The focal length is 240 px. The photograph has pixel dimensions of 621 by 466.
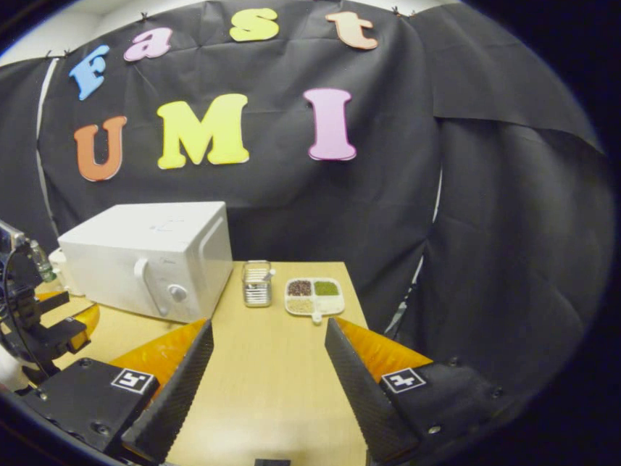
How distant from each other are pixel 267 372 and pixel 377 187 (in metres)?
0.755

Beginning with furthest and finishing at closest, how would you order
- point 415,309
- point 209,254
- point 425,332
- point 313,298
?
point 415,309 → point 425,332 → point 313,298 → point 209,254

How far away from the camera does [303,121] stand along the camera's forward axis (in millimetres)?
719

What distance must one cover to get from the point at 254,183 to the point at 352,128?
420 millimetres

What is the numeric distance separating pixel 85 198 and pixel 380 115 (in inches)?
52.23

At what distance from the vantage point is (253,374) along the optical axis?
38.1 cm

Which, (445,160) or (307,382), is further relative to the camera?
(445,160)

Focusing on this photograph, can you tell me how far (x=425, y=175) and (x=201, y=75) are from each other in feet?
3.162

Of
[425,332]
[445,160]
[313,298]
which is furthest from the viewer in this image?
[425,332]

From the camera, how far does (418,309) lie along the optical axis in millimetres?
1000

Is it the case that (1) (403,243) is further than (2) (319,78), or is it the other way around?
(1) (403,243)

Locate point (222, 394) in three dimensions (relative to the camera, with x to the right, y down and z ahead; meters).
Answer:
(-0.146, 0.355, 0.315)

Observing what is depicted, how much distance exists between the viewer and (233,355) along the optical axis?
0.422 metres

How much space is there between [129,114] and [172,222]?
0.641 metres

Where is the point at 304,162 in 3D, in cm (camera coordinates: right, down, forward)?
(-1.2, -27.3, 77.0)

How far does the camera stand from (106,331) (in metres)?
0.364

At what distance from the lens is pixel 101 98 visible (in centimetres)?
50.0

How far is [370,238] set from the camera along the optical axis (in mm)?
920

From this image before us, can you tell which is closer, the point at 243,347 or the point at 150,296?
the point at 150,296

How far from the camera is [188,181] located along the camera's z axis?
0.766m

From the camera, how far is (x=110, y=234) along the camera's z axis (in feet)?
1.296

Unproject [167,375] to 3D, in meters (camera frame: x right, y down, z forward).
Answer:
(-0.057, 0.071, 0.067)

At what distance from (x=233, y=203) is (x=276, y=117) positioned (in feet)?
1.285
